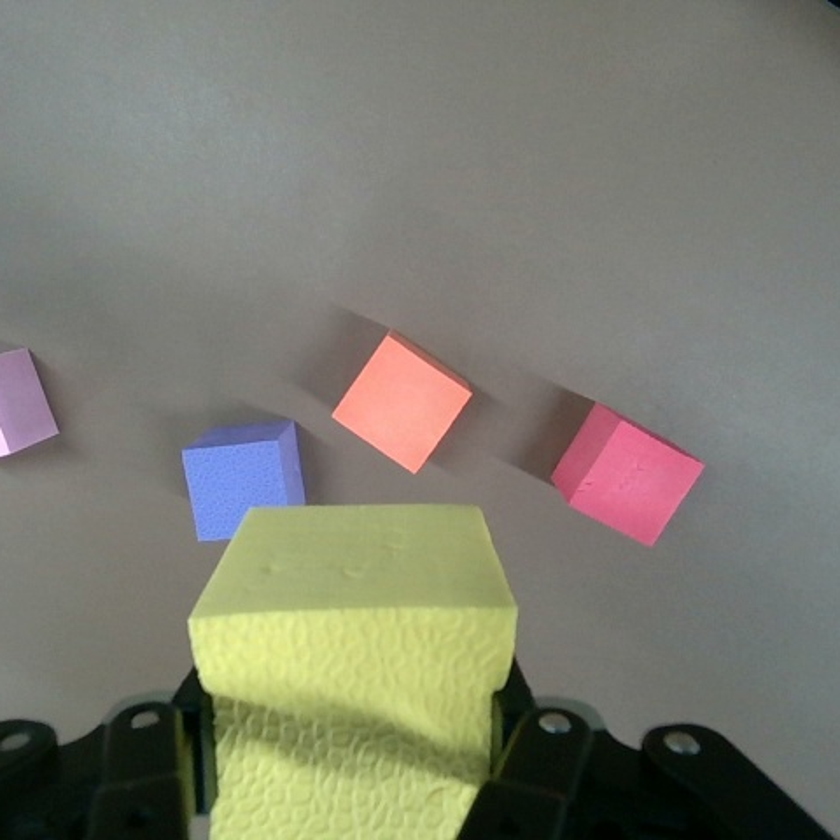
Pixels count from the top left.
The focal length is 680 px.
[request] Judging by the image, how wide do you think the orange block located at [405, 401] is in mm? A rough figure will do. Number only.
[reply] 62
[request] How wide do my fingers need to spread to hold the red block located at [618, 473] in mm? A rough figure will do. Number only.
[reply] 77
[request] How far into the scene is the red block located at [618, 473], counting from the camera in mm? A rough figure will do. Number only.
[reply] 411
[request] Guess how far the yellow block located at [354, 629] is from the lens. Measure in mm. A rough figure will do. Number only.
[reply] 122
